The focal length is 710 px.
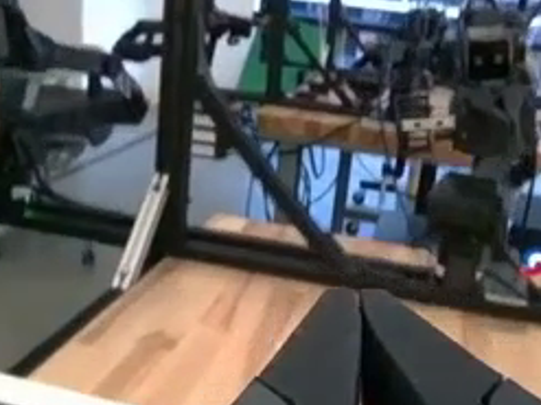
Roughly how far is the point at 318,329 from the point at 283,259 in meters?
0.815

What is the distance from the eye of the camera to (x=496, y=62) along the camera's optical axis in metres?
0.657

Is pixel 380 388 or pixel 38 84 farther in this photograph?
pixel 38 84

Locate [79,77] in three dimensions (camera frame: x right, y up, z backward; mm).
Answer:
(-288, 190, -1098)

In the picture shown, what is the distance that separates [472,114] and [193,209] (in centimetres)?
68.1

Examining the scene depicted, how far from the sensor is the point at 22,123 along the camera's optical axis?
3.162 feet

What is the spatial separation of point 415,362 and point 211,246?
0.853m

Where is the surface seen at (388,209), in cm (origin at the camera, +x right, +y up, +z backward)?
(56.6, -3.1, -336.4)

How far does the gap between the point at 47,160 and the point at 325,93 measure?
131.2 centimetres

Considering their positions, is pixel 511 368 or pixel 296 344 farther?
pixel 511 368

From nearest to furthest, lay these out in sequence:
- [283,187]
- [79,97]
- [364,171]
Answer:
[283,187] < [79,97] < [364,171]

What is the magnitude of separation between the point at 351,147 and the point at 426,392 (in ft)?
6.011

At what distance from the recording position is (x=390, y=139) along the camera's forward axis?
185.1cm

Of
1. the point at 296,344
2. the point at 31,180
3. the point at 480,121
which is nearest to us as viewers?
the point at 296,344

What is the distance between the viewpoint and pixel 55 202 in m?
0.991

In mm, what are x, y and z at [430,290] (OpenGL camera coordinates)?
(193, -105, -845)

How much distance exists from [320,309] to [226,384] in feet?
1.863

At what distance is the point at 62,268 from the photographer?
295.9cm

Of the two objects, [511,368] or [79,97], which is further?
[79,97]

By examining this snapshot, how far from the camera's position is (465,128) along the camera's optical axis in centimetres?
65.3

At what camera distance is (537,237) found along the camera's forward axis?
8.801 feet

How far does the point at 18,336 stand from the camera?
241.2 cm

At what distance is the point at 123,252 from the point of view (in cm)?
83.9
